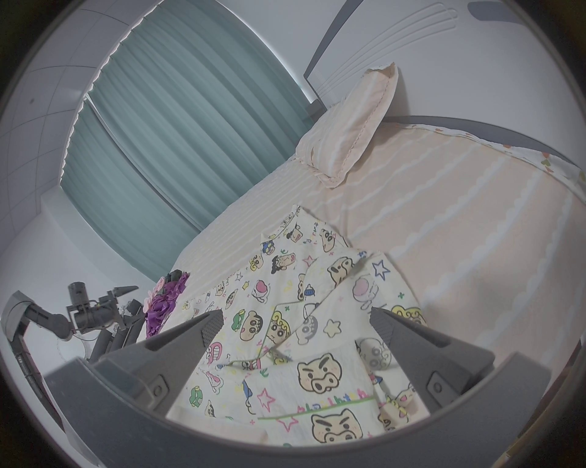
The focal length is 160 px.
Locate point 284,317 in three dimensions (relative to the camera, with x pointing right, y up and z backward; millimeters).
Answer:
(-12, -123, -216)

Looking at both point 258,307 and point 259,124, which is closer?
point 258,307

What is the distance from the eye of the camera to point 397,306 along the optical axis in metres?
0.148

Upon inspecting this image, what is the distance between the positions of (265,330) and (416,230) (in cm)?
27.9

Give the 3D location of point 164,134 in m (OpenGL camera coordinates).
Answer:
(-1.241, 0.968, -1.102)

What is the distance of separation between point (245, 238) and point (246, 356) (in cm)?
40.6

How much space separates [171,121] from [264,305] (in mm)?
1801

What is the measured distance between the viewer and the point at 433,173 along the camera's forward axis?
8.93 inches

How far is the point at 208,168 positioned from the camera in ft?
4.512

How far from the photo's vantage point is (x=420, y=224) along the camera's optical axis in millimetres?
193

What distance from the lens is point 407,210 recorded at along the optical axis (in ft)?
0.728

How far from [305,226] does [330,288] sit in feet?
0.535

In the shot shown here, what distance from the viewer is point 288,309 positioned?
22.4 cm

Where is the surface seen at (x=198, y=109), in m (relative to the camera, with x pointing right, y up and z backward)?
(-0.853, 1.129, -1.059)

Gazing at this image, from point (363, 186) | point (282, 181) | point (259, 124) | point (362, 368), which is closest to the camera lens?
point (362, 368)

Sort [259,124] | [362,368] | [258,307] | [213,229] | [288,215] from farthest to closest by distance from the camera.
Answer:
[259,124]
[213,229]
[288,215]
[258,307]
[362,368]

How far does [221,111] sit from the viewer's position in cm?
111.6

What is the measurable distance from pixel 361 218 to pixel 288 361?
0.263 m

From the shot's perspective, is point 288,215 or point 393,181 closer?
point 393,181

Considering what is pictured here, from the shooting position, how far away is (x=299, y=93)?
115.0cm

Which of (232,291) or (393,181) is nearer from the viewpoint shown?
(393,181)

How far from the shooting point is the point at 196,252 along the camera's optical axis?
0.975 meters

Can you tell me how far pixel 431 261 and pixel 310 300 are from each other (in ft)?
0.556
